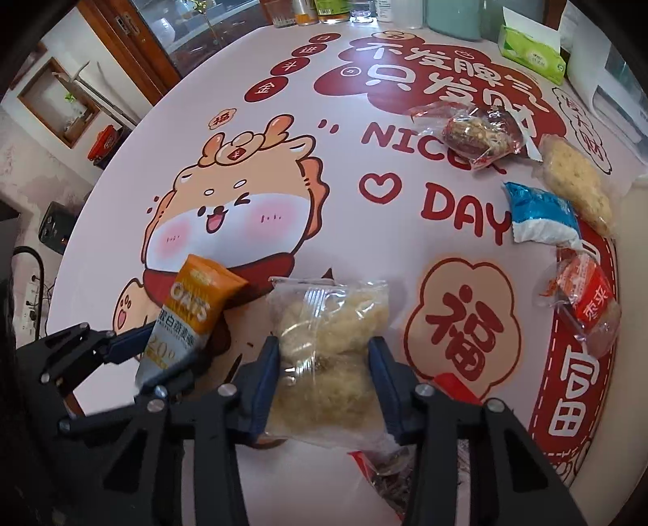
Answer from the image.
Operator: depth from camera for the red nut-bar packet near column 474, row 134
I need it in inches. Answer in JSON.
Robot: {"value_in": 5.1}
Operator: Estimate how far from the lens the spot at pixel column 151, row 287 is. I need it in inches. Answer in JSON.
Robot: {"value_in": 7.0}
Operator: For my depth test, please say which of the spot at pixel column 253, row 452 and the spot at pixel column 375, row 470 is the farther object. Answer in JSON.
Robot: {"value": "spot at pixel column 253, row 452"}
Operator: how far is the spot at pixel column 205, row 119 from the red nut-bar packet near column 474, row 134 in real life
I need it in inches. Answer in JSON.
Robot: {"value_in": 11.7}
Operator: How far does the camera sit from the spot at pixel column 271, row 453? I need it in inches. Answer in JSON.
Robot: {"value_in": 4.9}
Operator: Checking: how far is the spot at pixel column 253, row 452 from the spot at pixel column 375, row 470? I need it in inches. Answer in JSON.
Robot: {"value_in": 3.1}
